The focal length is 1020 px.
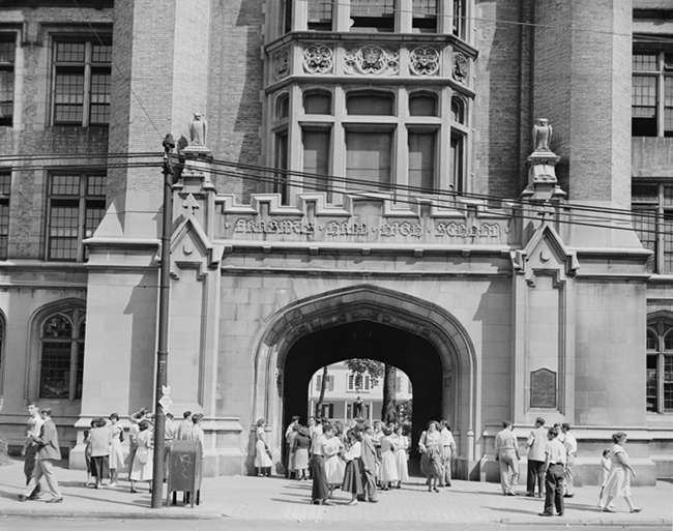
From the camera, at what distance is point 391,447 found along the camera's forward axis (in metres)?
22.2

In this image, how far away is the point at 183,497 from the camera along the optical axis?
18.6 m

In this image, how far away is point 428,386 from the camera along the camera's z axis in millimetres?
32625

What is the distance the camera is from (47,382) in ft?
92.3

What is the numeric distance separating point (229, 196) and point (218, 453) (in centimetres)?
595

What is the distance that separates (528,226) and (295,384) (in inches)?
442

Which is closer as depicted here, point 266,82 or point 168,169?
point 168,169

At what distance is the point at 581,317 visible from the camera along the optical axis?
23.5 metres

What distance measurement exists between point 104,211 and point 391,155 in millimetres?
8570

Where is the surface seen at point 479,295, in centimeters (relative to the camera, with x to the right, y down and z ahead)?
(333, 70, 2355)

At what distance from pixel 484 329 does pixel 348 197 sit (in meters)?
4.41

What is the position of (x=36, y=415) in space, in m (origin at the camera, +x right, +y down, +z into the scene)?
(-5.57, 2.79, 18.86)

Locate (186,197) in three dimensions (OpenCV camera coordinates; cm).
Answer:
(-346, -158, 2348)

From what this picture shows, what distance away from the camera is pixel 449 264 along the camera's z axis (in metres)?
23.5

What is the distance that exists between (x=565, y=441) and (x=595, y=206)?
638 cm

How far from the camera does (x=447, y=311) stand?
2355cm

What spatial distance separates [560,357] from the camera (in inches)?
907

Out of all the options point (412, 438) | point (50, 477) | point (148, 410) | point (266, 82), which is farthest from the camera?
point (412, 438)

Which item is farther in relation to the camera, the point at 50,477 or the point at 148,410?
the point at 148,410

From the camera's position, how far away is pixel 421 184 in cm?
2589

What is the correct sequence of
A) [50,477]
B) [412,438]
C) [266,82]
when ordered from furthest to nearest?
[412,438] > [266,82] > [50,477]

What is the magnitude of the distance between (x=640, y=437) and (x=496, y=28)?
11.3m

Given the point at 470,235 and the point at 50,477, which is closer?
the point at 50,477
